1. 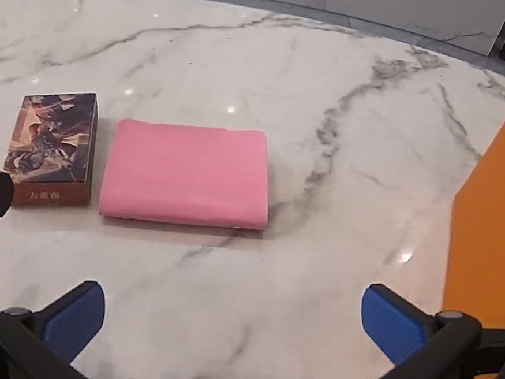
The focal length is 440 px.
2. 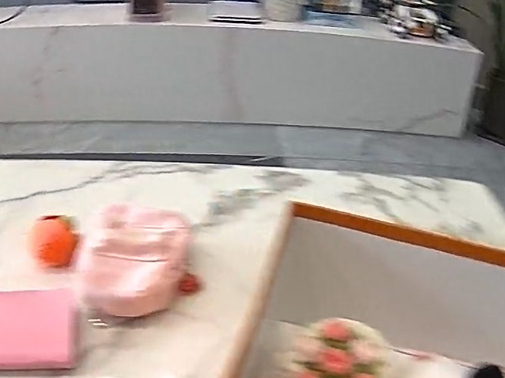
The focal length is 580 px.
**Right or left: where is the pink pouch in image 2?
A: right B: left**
B

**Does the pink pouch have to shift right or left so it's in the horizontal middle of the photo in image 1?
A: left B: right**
B

